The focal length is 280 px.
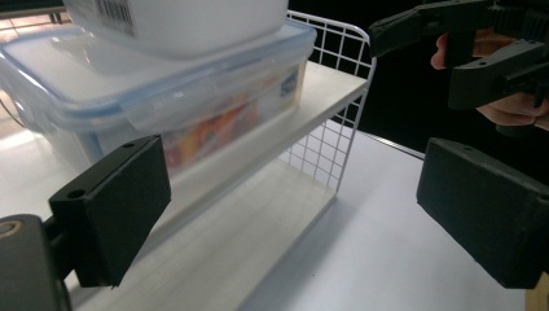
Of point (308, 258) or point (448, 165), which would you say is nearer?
point (448, 165)

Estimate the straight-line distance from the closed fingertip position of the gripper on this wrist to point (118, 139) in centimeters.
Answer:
8.6

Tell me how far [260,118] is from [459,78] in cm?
13.3

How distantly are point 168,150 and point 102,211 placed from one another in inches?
4.03

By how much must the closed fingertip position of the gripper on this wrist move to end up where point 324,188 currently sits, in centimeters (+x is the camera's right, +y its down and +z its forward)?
(7.0, 4.7, 33.2)

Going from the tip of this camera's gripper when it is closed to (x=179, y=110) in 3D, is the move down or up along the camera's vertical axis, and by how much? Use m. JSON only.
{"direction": "up", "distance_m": 0.030}

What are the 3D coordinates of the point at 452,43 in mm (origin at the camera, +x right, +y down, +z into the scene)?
(146, -91, 226)

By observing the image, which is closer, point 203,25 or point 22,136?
point 203,25

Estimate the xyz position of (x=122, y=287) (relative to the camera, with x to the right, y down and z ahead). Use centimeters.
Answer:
(-16.6, 14.5, 30.6)

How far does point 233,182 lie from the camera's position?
7.53 inches

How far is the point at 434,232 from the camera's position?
0.407 metres

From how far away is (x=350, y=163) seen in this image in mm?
515

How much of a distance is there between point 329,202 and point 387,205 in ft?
0.320

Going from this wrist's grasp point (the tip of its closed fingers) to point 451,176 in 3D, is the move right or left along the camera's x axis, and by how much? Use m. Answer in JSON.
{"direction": "right", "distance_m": 0.040}

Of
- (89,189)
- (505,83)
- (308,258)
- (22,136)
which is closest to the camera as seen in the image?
(89,189)

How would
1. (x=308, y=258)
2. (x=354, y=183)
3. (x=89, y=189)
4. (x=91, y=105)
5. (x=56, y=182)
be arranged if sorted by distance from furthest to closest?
(x=354, y=183)
(x=308, y=258)
(x=56, y=182)
(x=91, y=105)
(x=89, y=189)

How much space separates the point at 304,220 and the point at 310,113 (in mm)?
188

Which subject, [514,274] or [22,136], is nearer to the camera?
[514,274]

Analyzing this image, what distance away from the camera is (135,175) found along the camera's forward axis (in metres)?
0.076

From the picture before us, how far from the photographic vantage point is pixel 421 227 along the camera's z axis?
41.3 centimetres

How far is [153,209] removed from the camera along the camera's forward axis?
85 mm

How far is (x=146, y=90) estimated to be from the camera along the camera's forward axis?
13.2 centimetres

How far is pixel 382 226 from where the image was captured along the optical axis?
0.411 m

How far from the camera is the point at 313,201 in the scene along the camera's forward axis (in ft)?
1.380

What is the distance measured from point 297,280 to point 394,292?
118 mm

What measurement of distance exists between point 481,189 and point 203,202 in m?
0.143

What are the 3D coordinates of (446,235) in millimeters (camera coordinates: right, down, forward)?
(252, 117, 405)
